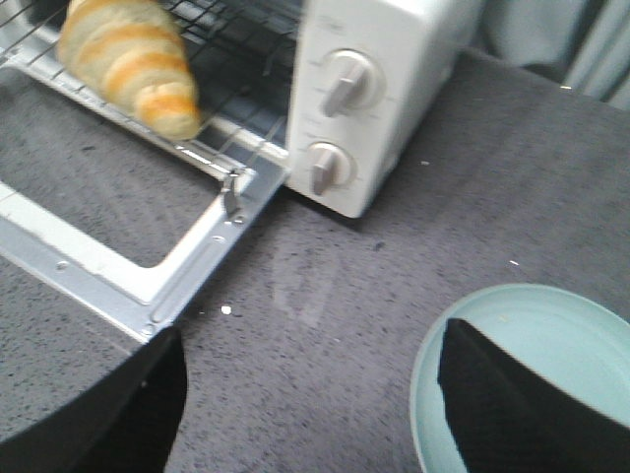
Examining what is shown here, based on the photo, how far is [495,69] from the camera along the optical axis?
553 millimetres

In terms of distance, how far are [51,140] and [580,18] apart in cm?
53.0

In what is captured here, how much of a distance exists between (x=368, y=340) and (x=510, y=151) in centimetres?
25.6

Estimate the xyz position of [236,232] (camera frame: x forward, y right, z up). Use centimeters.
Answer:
(34.8, -5.9, -0.4)

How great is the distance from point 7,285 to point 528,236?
0.414 metres

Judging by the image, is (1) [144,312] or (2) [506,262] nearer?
(1) [144,312]

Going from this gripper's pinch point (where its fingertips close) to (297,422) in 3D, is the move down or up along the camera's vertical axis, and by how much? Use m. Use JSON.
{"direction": "down", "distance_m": 0.097}

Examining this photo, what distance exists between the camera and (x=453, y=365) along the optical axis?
0.105m

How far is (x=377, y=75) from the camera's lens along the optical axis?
0.864 ft

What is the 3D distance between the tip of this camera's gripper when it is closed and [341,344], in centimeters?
24.1

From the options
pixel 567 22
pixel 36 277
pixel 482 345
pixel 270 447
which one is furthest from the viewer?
pixel 567 22

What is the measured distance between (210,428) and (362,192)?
7.34 inches

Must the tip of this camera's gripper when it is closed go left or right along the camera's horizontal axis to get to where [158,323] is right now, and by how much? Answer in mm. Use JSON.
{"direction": "left", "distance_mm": 102}

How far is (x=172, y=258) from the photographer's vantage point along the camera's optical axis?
33.3 centimetres

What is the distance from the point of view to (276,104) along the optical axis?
42.2 centimetres

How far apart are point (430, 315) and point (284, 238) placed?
5.12 inches

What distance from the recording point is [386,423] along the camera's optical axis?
32.5 centimetres

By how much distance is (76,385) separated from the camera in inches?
12.32

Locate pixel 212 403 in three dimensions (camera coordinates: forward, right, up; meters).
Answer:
(0.318, -0.070, -0.116)

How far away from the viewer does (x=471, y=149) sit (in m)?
0.479

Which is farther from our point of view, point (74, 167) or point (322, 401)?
point (74, 167)

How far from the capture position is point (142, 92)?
0.318 metres

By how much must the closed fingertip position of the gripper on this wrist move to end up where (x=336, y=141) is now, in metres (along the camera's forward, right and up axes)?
(0.198, 0.011, 0.087)

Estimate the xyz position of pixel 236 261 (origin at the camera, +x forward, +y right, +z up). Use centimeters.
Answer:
(37.8, -6.4, -2.8)

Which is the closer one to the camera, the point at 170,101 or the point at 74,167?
the point at 170,101

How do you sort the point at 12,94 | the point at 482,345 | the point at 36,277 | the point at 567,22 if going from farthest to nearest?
the point at 567,22
the point at 12,94
the point at 36,277
the point at 482,345

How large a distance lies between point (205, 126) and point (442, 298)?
9.25 inches
